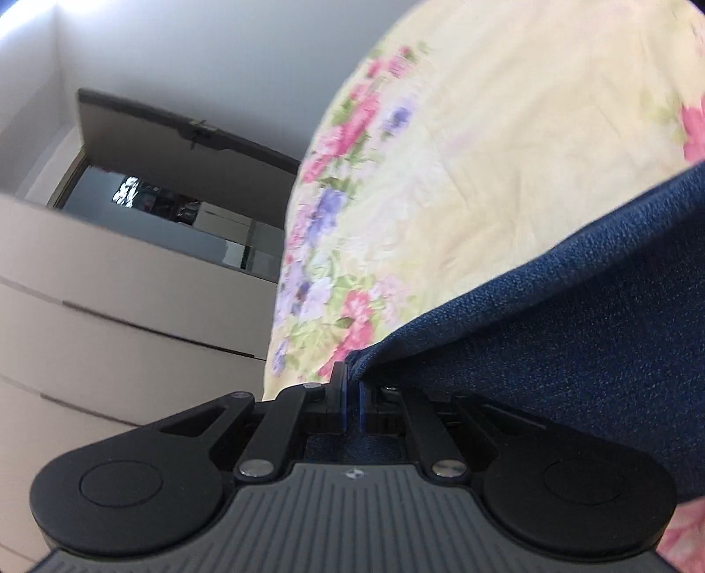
Q1. distance camera pixel column 437, row 113
A1. about 0.33 m

Q2. Next, the distance between pixel column 437, row 113 and pixel column 161, row 139.
A2. about 2.11 m

Q3. depth of pixel column 301, row 59
A3. about 1.51 m

